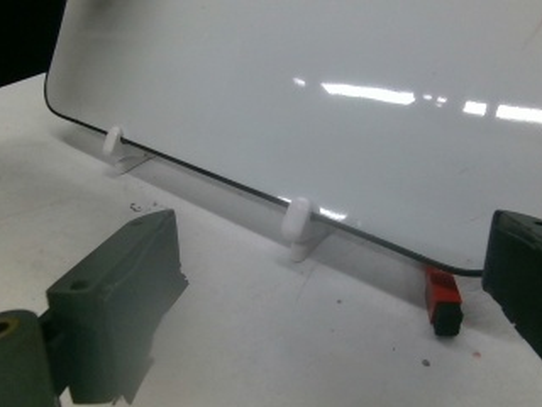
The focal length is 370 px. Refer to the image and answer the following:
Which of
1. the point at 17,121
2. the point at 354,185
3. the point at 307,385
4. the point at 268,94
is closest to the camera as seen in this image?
the point at 307,385

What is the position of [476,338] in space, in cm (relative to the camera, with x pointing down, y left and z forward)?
(5.9, -9.0, 15.3)

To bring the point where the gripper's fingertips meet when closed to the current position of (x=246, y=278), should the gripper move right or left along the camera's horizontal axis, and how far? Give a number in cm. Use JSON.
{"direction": "left", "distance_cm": 2.9}

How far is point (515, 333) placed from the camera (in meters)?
0.153

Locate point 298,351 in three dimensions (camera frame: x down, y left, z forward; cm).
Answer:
(6.5, -1.2, 15.9)

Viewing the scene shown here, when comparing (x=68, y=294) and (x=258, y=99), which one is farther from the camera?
(x=258, y=99)

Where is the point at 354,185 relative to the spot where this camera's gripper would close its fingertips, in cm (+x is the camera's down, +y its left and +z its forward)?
(-1.7, -2.4, 6.4)

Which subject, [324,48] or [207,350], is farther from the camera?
[324,48]

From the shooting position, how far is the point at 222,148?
0.725 feet

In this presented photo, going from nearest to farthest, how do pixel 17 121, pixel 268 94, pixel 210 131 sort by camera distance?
pixel 268 94
pixel 210 131
pixel 17 121

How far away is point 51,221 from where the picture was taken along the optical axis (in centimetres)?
25.4

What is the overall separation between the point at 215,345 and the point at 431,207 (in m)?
0.114

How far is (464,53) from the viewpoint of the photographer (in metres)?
0.153

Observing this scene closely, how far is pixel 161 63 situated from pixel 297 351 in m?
0.206

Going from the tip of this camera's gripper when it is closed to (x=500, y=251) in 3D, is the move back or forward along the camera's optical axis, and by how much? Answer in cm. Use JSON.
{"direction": "back", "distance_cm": 2.3}

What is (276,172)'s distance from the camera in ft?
0.654

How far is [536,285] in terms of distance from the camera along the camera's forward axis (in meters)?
0.077

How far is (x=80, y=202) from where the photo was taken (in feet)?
0.879

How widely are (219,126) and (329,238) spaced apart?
0.093 metres

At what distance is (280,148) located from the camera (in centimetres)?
19.9

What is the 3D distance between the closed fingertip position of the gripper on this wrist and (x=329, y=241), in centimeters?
9.9

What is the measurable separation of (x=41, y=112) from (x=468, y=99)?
41.8 cm

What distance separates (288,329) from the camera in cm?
16.8

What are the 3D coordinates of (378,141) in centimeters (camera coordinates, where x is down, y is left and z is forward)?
(-2.9, -5.1, 17.0)

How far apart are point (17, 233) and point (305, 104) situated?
204 millimetres

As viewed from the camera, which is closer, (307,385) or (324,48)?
(307,385)

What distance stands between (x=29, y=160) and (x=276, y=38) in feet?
0.812
